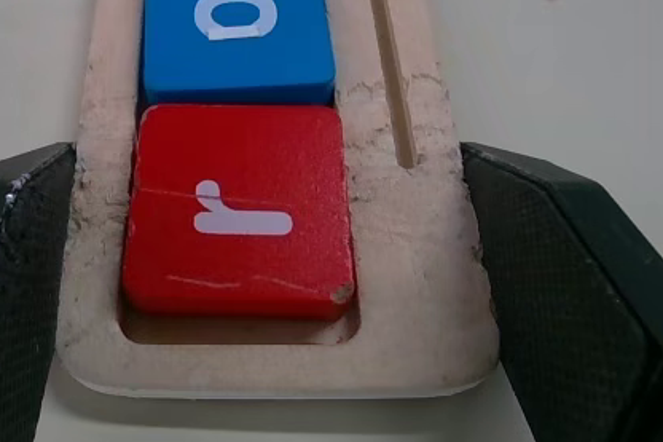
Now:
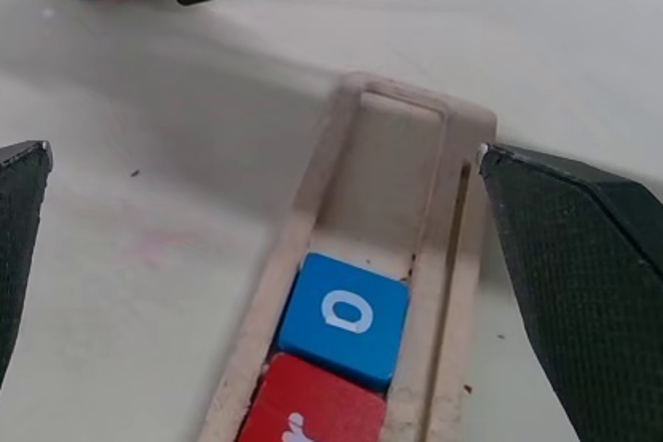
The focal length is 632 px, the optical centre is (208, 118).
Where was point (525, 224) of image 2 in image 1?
on the gripper
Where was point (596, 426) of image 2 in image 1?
on the gripper
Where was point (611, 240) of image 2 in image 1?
on the gripper
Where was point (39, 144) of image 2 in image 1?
on the gripper
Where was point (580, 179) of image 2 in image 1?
on the gripper
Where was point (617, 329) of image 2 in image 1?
on the gripper
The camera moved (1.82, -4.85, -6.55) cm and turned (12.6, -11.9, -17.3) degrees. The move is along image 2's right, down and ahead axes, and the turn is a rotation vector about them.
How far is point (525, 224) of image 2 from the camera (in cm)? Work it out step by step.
In image 1: it moves with the camera, so can't triangulate
Depth: about 8.8 cm
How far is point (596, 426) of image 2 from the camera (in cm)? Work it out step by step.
In image 1: it moves with the camera, so can't triangulate
Depth: about 7.2 cm
